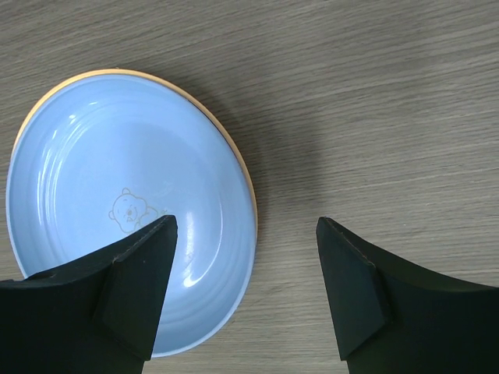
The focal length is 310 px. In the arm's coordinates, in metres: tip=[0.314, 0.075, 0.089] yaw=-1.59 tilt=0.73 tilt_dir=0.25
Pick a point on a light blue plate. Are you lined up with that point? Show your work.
Light blue plate: at (117, 152)
Spot straight below the gripper: (270, 194)
Offset right in the image ≈ -0.113 m
Offset up in the image ≈ 0.029 m
Image right, in the arm's axes = (cos(yaw), sin(yaw)) = (cos(-1.59), sin(-1.59)) = (-0.019, -1.000)
Image up, in the arm's axes = (-sin(yaw), cos(yaw)) = (1.000, -0.019)
Move = offset right · image right + offset up · image up = -0.113 · (-0.019, -1.000) + 0.029 · (1.000, -0.019) = (0.031, 0.112) m
New position = tip + move = (0.314, 0.075) + (0.031, 0.112) = (0.345, 0.187) m
Length of the move = √(0.031² + 0.112²) = 0.116 m
Lined up (within 0.02 m)? 0.116 ≥ 0.02, so no
